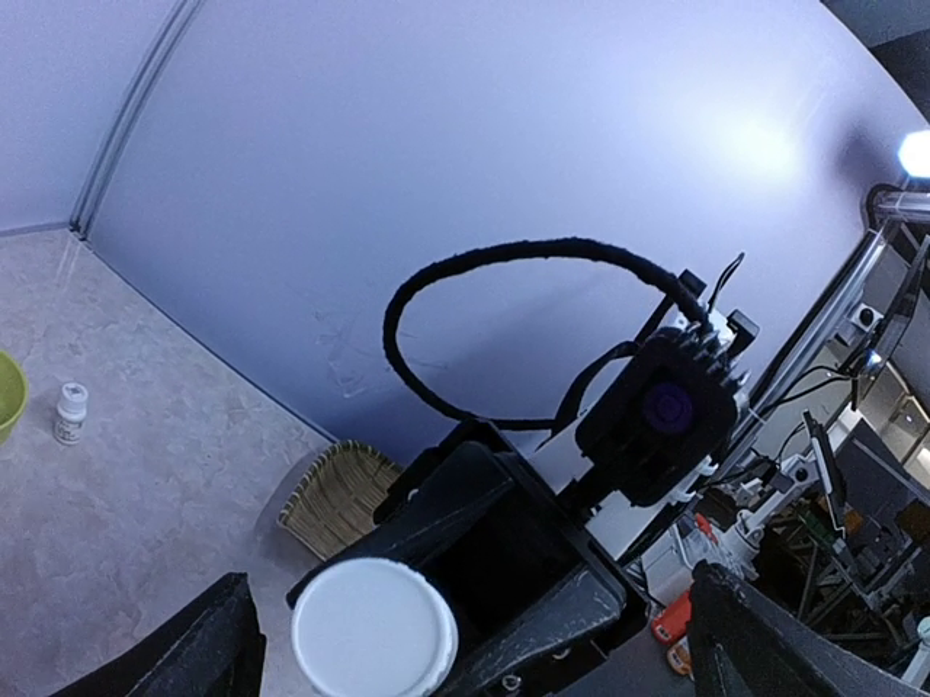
**Question:** If the white cap at pixel <372, 630> were pushed toward the left edge of the photo, would it get horizontally farther from the small white bottle at pixel <73, 402>?
1) no
2) yes
**Answer:** 1

**Question:** To carry the white cap at pixel <372, 630> over to the small white bottle at pixel <73, 402>, should the arm head toward the right side of the frame?
1) no
2) yes
**Answer:** 1

**Question:** Would a camera move just long enough to touch the small white bottle at pixel <73, 402> be too short to touch the white cap at pixel <372, 630>?
1) no
2) yes
**Answer:** 1

